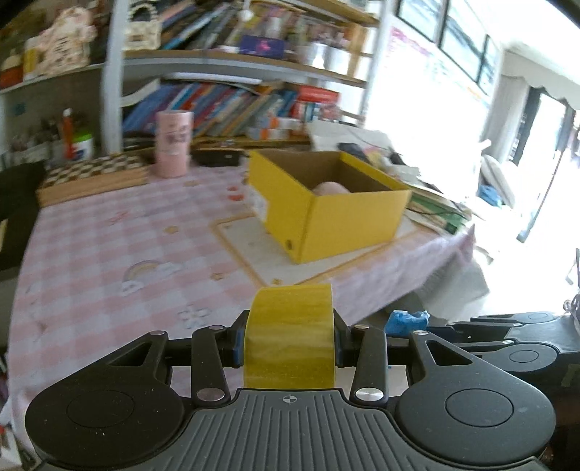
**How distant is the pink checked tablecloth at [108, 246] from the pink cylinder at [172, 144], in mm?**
They're about 312 millimeters apart.

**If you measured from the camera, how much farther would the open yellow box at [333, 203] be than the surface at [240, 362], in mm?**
Just about 278 millimeters.

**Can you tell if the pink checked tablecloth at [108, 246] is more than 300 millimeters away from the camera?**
yes

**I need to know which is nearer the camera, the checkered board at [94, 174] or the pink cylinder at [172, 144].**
The checkered board is closer to the camera.

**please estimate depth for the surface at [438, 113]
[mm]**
Roughly 1849 millimeters from the viewpoint.

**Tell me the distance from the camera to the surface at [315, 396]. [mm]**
Maybe 60 millimeters.

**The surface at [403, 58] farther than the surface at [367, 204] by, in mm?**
The surface at [403, 58] sits 900 millimeters further back.

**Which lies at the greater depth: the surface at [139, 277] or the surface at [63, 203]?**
The surface at [63, 203] is the farther one.

